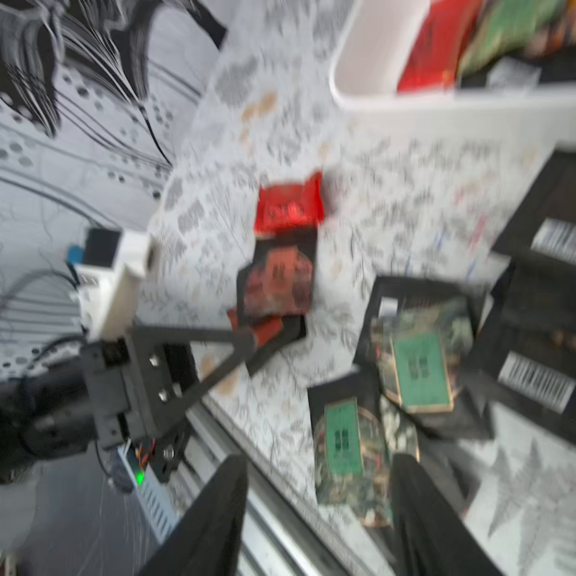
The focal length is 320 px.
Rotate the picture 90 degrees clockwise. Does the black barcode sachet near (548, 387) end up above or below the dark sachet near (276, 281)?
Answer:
Below.
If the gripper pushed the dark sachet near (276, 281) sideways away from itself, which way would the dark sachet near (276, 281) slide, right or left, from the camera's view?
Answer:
Left.
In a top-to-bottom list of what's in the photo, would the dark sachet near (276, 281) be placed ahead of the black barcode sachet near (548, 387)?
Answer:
Yes.
